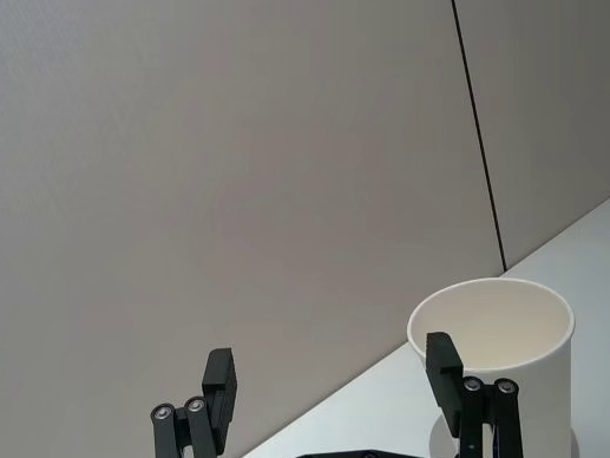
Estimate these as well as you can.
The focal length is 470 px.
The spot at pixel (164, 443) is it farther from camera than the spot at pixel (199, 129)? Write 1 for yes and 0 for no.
0
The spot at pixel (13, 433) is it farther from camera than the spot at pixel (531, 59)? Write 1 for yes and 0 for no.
0
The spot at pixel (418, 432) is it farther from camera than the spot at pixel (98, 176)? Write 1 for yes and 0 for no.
1
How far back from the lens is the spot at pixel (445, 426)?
Approximately 35.2 cm.
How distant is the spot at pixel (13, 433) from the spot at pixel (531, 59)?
Approximately 55.6 cm.
